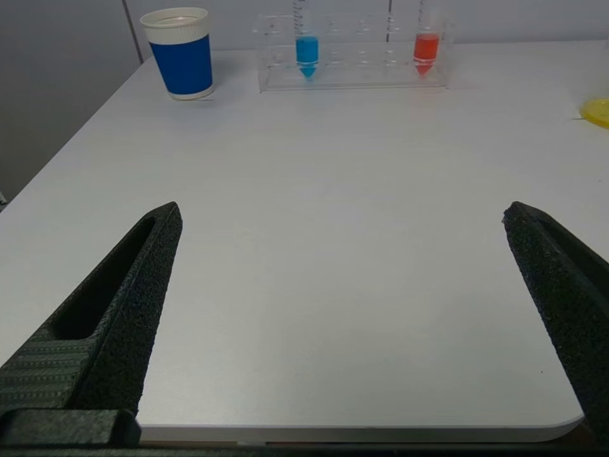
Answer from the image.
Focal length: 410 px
How far away from the viewer does pixel [548, 193] sit? Answer in a sentence.

Measured from the camera, pixel [548, 193] is 34.0 centimetres away.

Which object lies further away from the lens, pixel [405, 224] or pixel [396, 289]? Answer in a sentence.

Seen from the camera, of pixel [405, 224] and pixel [396, 289] the further one is pixel [405, 224].

Which of pixel [240, 65] or pixel [378, 349] is the shorter distance from the camera? Answer in a sentence.

Depth-wise, of pixel [240, 65] and pixel [378, 349], the nearer is pixel [378, 349].

Say which is nearer to the lens: pixel [130, 304] or pixel [492, 86]. Answer in a sentence.

Of pixel [130, 304] and pixel [492, 86], nearest the camera position is pixel [130, 304].

